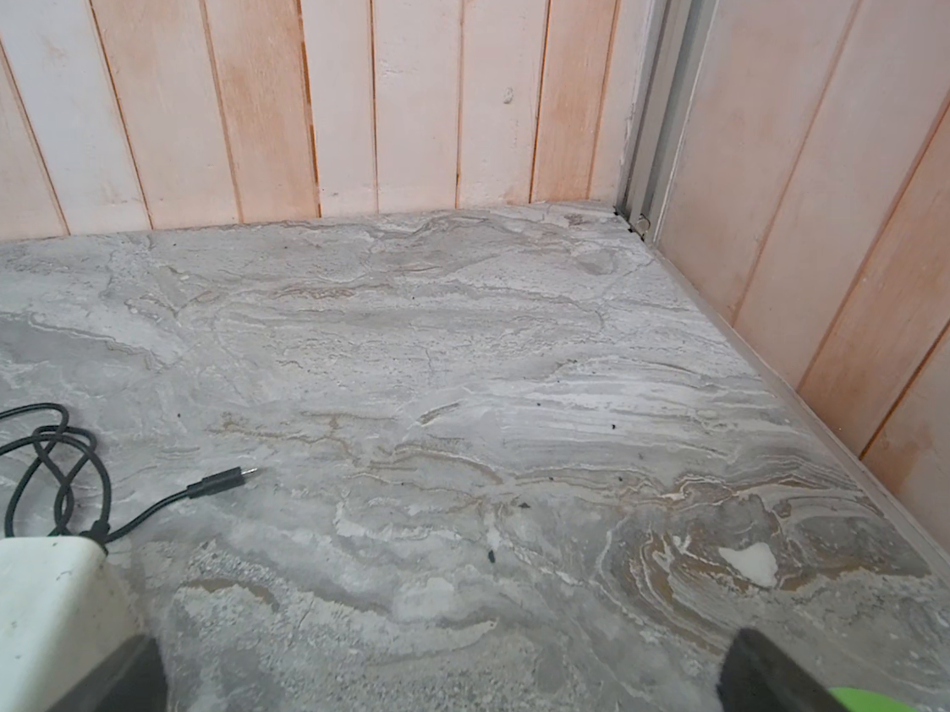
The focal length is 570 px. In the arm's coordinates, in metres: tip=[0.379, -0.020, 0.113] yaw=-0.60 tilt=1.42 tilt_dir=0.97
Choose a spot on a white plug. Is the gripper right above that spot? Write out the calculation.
White plug: pixel (6, 652)
Where the gripper would land: below the image
Error right in the image ~ -0.106 m
Error up in the image ~ 0.028 m
Image right, in the arm's axes = (cos(yaw), sin(yaw)) = (cos(-0.60), sin(-0.60)) = (0.825, -0.565)
Image up, in the arm's axes = (-sin(yaw), cos(yaw)) = (0.565, 0.825)
Move = error right * image right + error up * image up = -0.106 * (0.825, -0.565) + 0.028 * (0.565, 0.825) = (-0.072, 0.083) m
Goal = tip + move = (0.379, -0.020) + (-0.072, 0.083) = (0.307, 0.063) m
Length of the move = sqrt((-0.072)**2 + 0.083**2) = 0.110 m
Lined up (within 0.02 m)? 0.110 >= 0.02, so no
